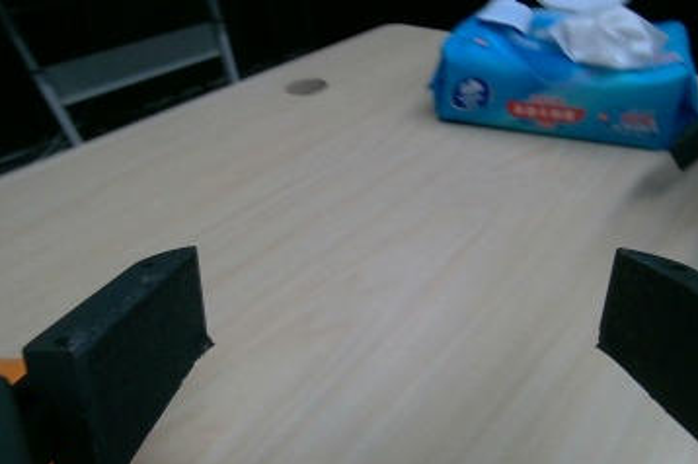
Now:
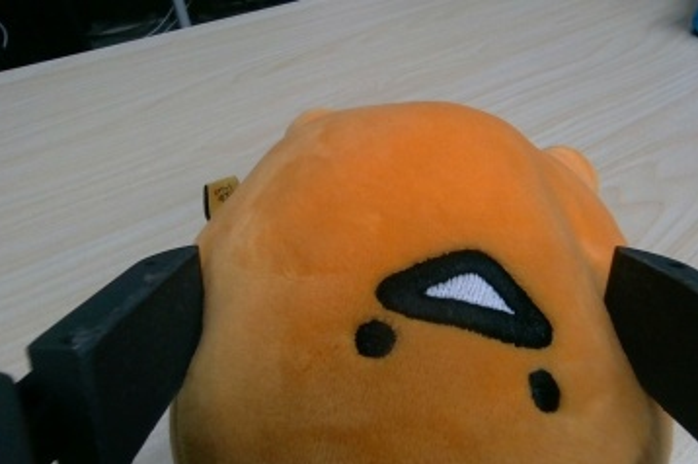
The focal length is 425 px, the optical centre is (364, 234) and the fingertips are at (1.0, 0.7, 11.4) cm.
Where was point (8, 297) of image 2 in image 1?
out of view
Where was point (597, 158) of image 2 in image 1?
[302, 282]
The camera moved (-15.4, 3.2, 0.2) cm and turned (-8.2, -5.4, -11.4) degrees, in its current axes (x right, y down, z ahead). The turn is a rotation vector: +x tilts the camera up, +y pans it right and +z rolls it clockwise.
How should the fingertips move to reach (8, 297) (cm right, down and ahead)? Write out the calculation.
Same point in image 1: out of view, so can't triangulate
Depth ~ 19.0 cm
Right of the camera ~ -16.1 cm
Down from the camera ~ 2.9 cm
From the fingertips = (right, down, depth) - fingertips = (-16.1, 2.9, 19.0) - (1.0, 0.7, 11.4) = (-17.1, 2.2, 7.6) cm
Would closing now pinch that exact spot? no
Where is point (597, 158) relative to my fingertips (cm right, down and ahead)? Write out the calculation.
Same point in image 1: (302, 282)
Lens distortion: small
Without the rotation = (302, 282) rotated by (8.2, 5.4, 11.4) degrees = (340, 212)
Parallax in x = 340 - 597 = -257 px
Pixels from centre = 340 - 364 = -24 px
Depth = (focal length * move right - pixels from centre * move ahead) / parallax = (425 * (-15.4) - (-24) * 0.2) / (-257) = (-6545 - (-4.8)) / (-257) = -6540.2 / (-257) = 25.4 cm
Right of the camera = (x - centre x) * depth / focal length = (597 - 364) * 25.4 / 425 = 13.9 cm
Down from the camera = (y - centre y) * depth / focal length = (158 - 234) * 25.4 / 425 = -4.5 cm
From the fingertips = (right, down, depth) - fingertips = (13.9, -4.5, 25.4) - (1.0, 0.7, 11.4) = (12.9, -5.2, 14.0) cm
Would closing now pinch that exact spot? no
